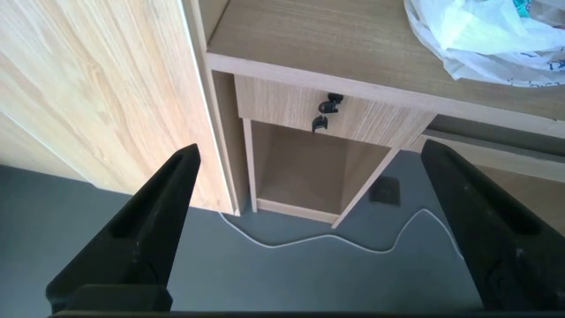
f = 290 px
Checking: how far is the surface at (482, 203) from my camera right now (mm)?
90mm
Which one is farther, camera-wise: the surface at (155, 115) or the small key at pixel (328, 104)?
the surface at (155, 115)
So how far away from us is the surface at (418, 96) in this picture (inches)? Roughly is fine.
14in
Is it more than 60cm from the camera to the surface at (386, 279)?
yep
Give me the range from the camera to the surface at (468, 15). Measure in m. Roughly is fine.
0.32m
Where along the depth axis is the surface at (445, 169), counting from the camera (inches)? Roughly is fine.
4in
